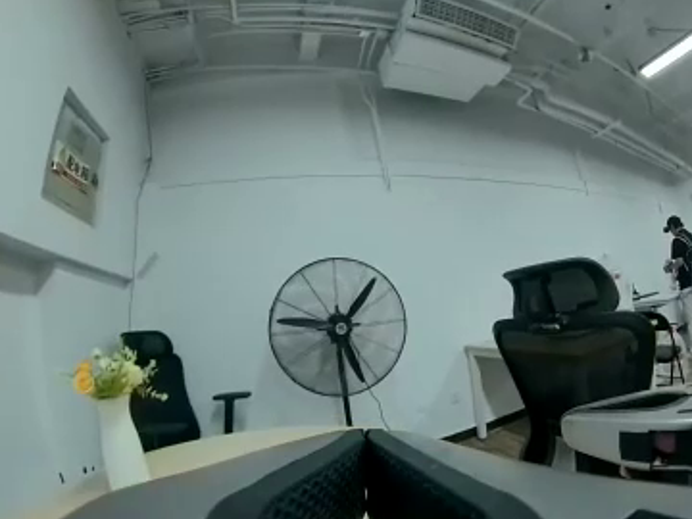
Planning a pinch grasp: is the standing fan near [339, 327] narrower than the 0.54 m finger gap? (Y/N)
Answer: N
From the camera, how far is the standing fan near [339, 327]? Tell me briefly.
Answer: 1.64 m from the camera.
